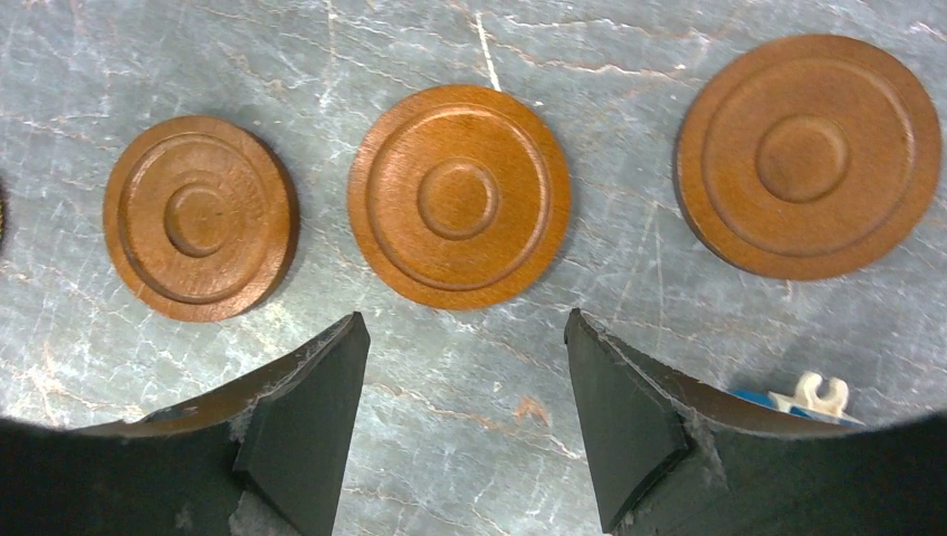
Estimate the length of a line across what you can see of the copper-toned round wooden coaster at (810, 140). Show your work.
Real size: about 10.8 cm
Edges: (808, 36), (808, 278)
Size in pixels = 278 - 36 = 242 px
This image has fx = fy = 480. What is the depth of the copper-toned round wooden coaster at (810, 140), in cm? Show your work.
Depth = focal length * real size / size in pixels = 480 * 10.8 / 242 = 21.4 cm
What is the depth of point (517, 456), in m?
0.248
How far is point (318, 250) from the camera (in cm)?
25.7
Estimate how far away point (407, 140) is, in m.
0.237
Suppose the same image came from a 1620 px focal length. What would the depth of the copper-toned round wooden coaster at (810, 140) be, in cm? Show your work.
Depth = focal length * real size / size in pixels = 1620 * 10.8 / 242 = 72.3 cm
